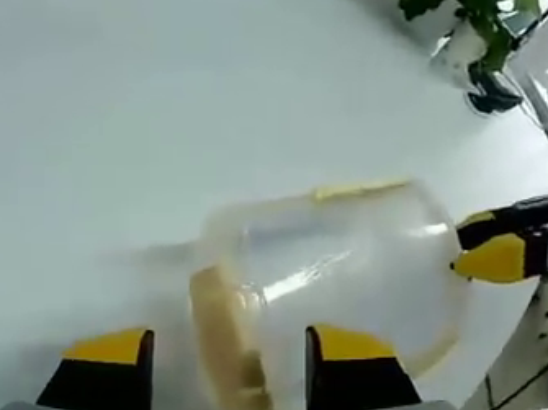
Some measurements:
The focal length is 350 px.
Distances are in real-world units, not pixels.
Query: The spot at pixel column 344, row 345 is how far from the spot at pixel column 249, row 188? Round it.
Result: ~16cm.
Query: Can you see whether the spot at pixel column 20, row 304 or the spot at pixel column 249, row 188 is farther from the camera?
Result: The spot at pixel column 249, row 188.
Query: Tell me how far into the scene the spot at pixel column 468, row 187 sits, measured from the camera. Round it.
Result: ~43cm.
Query: Checking: how far is the spot at pixel column 92, row 46 from my camera right now? Round it.
Result: ~22cm.
